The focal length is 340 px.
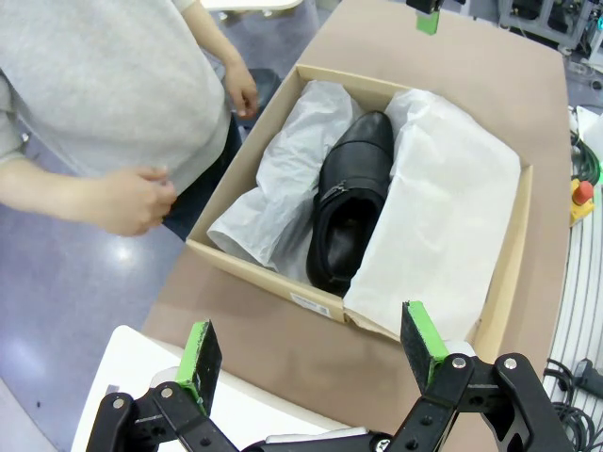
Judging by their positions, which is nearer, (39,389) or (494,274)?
(494,274)

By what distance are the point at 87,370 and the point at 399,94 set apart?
1.901 meters

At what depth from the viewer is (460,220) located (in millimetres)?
422

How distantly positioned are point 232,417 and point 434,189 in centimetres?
41.6

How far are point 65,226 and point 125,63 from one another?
1900mm

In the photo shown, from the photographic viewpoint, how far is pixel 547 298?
1.378 ft

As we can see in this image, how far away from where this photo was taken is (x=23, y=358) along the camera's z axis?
5.102 ft

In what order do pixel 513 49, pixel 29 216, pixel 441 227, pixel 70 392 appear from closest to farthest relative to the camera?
pixel 441 227 → pixel 513 49 → pixel 70 392 → pixel 29 216

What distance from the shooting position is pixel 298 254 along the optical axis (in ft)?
1.596

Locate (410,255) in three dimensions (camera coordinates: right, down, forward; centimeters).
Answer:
(12.5, 2.9, 38.3)

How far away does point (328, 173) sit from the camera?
45.5 cm

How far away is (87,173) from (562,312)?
958 millimetres

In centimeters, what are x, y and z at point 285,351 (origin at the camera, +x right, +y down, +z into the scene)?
(-2.3, 16.9, 45.9)

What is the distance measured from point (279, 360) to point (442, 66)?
2.100 ft

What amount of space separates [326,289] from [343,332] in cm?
6.8

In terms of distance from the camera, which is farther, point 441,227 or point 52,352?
point 52,352

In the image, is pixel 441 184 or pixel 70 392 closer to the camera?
pixel 441 184

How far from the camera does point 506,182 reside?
0.444 meters

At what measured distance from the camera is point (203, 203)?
2.564 feet

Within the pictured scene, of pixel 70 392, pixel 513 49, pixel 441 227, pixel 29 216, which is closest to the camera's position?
pixel 441 227

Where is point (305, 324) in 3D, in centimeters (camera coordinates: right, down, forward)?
(0.5, 13.1, 47.0)

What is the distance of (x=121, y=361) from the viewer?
35.7 centimetres

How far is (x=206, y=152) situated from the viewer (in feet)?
2.262
